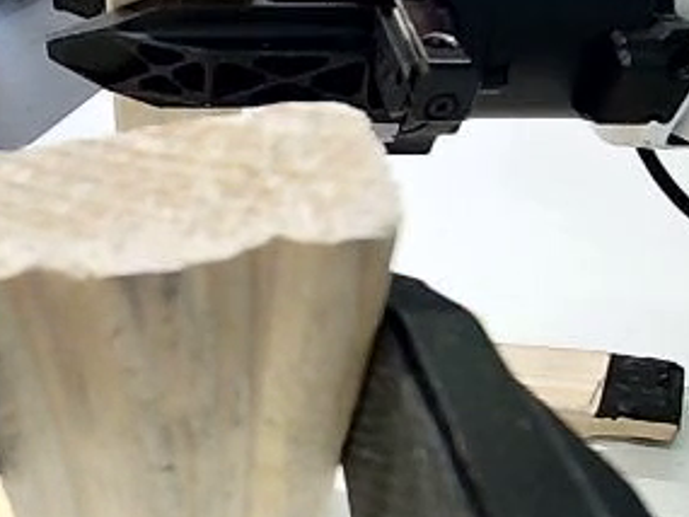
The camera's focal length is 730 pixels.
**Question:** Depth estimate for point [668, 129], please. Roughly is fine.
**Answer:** 9 inches

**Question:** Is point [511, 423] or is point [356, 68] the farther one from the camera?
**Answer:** Point [356, 68]

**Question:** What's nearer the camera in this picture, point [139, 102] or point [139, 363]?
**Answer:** Point [139, 363]

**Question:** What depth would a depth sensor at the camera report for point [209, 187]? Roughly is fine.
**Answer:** 3 inches

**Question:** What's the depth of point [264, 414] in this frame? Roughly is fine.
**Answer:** 3 inches

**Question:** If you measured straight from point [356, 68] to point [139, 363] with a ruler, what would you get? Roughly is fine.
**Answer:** 5 inches

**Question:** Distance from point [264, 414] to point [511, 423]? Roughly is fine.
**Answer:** 1 inch

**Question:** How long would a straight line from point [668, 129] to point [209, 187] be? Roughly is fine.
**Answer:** 7 inches

